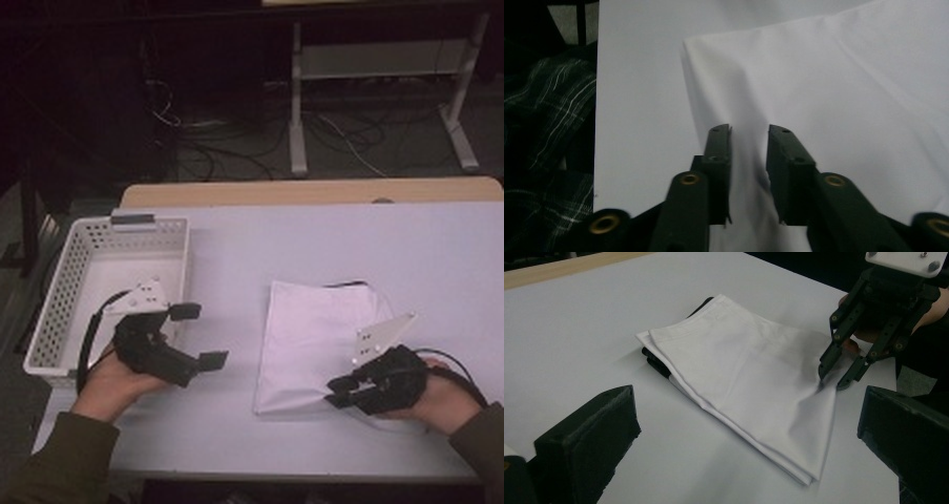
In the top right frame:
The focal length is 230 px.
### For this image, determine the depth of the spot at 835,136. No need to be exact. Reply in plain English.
The distance between the lens and the spot at 835,136 is 14cm.

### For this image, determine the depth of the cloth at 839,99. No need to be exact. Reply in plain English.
The distance between the lens and the cloth at 839,99 is 15cm.

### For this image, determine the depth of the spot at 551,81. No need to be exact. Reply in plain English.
The distance between the lens and the spot at 551,81 is 22cm.

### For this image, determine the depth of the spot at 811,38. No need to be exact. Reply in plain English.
The distance between the lens and the spot at 811,38 is 17cm.

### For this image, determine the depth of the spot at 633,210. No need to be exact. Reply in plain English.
The distance between the lens and the spot at 633,210 is 13cm.

